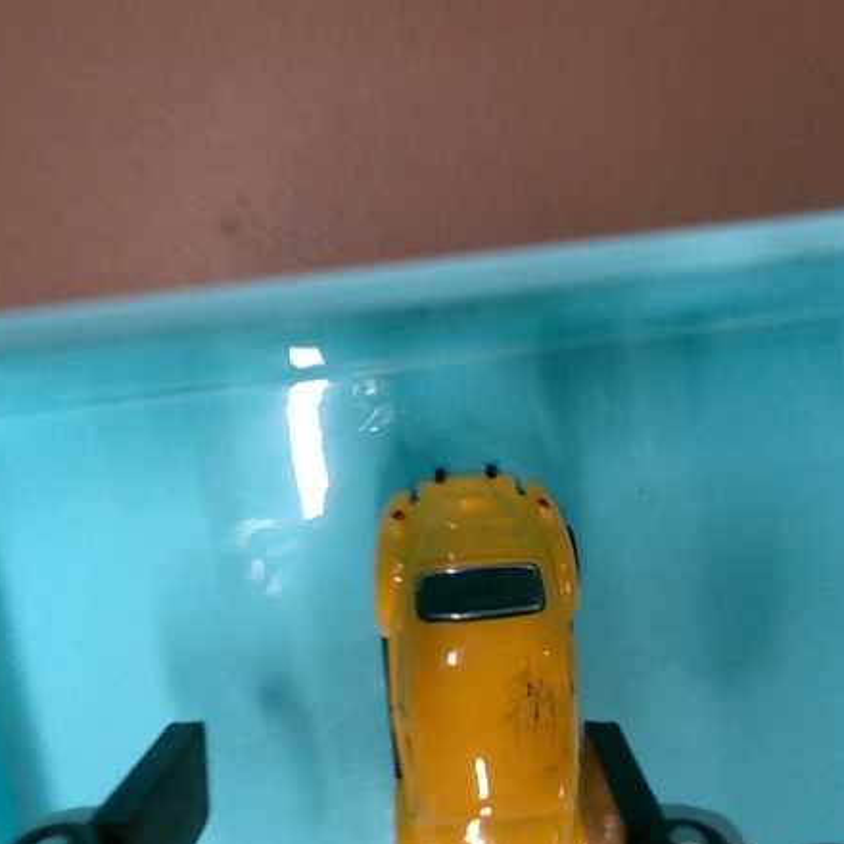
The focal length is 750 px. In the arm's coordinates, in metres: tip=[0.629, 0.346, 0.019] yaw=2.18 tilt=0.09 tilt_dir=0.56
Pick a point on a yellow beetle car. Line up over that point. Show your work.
Yellow beetle car: pixel (484, 708)
Where the gripper would land: (394, 745)
Offset right in the image ≈ 0.019 m
Offset up in the image ≈ 0.021 m
Image right, in the arm's axes = (cos(yaw), sin(yaw)) = (cos(2.18), sin(2.18)) = (-0.572, 0.820)
Image up, in the arm's axes = (-sin(yaw), cos(yaw)) = (-0.820, -0.572)
Move = offset right × image right + offset up × image up = 0.019 × (-0.572, 0.820) + 0.021 × (-0.820, -0.572) = (-0.028, 0.004) m
Target = tip + move = (0.629, 0.346) + (-0.028, 0.004) = (0.601, 0.350) m
Length of the move = √((-0.028)² + 0.004²) = 0.028 m
Lined up already (within 0.02 m)? 0.028 ≥ 0.02, so no
